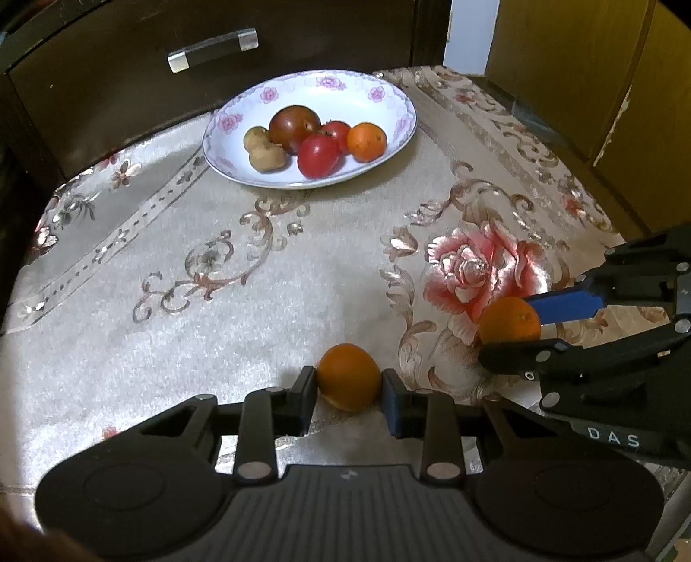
> Now determine: the dark tomato at [320, 151] or the floral white plate, which is farther from the camera? Tell me briefly.
That would be the floral white plate.
> Check which of the smooth round orange fruit at [349, 377] and the metal handle is farther from the camera. Tell me briefly.
My answer is the metal handle.
> What's the distance between the metal handle at [243, 39] and the smooth round orange fruit at [349, 377]? (Unit: cm) No need to be exact. Tell me briefly.
About 31cm apart.
> Any idea how wide the smooth round orange fruit at [349, 377] is? (Unit: cm) No need to be exact. Tell me briefly.
Looks like 3cm.
